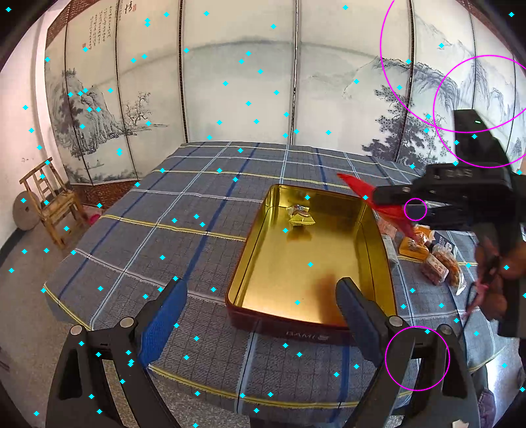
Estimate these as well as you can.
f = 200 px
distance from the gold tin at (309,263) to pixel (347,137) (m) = 0.71
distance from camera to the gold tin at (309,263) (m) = 0.27
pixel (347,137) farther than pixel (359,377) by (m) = 0.61
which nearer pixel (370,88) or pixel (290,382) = pixel (290,382)
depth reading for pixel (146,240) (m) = 0.30
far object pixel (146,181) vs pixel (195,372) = pixel (146,181)
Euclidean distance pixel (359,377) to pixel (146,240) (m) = 0.36
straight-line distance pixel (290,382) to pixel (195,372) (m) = 0.10
